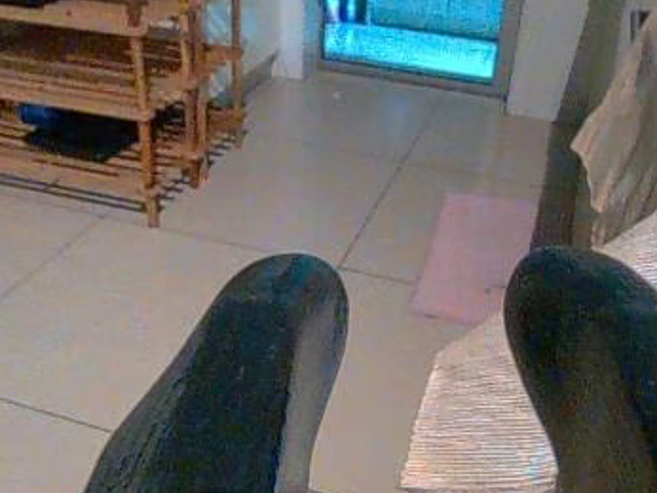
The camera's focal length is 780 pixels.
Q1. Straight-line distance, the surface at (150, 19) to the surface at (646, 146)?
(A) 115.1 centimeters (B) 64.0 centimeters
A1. (A)

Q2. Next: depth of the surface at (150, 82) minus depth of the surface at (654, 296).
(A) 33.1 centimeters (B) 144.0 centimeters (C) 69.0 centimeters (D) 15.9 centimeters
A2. (B)

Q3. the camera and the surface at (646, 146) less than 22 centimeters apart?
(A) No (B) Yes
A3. (A)

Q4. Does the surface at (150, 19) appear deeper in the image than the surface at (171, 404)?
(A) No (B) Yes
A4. (B)

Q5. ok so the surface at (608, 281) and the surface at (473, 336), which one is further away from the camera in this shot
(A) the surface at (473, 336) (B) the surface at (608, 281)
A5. (A)

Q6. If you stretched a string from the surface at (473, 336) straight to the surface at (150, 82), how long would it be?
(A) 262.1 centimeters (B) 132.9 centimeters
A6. (B)

